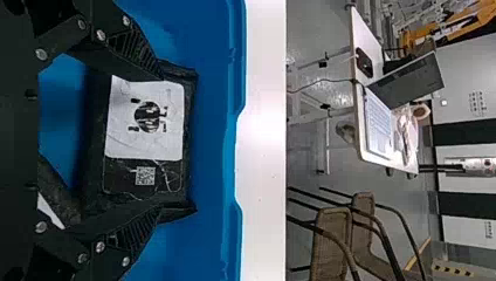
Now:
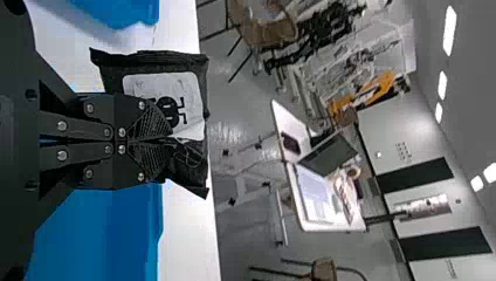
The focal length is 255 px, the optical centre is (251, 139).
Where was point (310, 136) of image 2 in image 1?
[384, 60]
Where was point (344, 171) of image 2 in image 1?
[410, 109]
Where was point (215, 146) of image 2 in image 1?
hidden
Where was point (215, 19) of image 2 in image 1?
out of view
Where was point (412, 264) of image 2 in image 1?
[445, 217]
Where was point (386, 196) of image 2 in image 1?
[438, 148]
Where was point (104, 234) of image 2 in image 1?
hidden
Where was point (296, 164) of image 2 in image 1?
[366, 87]
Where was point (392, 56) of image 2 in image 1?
out of view
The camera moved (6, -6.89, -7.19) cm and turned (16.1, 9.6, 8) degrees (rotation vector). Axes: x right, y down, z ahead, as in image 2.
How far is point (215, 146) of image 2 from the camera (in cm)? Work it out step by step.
Same point in image 1: hidden, so can't triangulate
Depth by eye ≈ 193.4 cm
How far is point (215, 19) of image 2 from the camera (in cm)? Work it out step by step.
Same point in image 1: out of view, so can't triangulate
Depth by eye ≈ 271.2 cm
